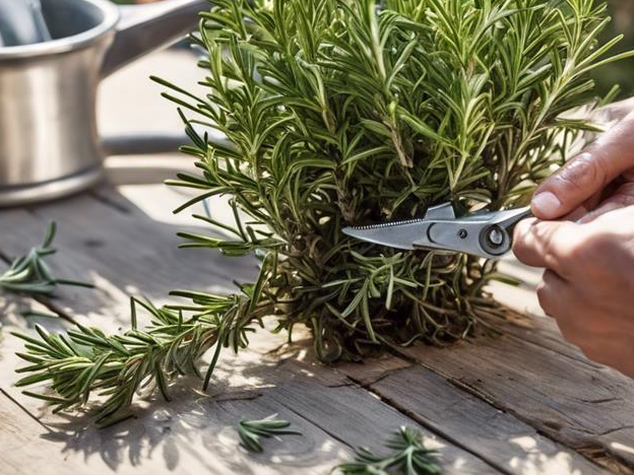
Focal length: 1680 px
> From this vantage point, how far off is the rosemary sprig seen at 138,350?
98.7 centimetres
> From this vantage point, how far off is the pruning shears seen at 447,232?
98.6 centimetres
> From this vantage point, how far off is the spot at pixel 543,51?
100.3 centimetres
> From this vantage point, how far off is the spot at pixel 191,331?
100.1 centimetres
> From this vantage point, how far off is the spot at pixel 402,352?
105.0 centimetres
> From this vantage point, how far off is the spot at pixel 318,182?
99.1 centimetres
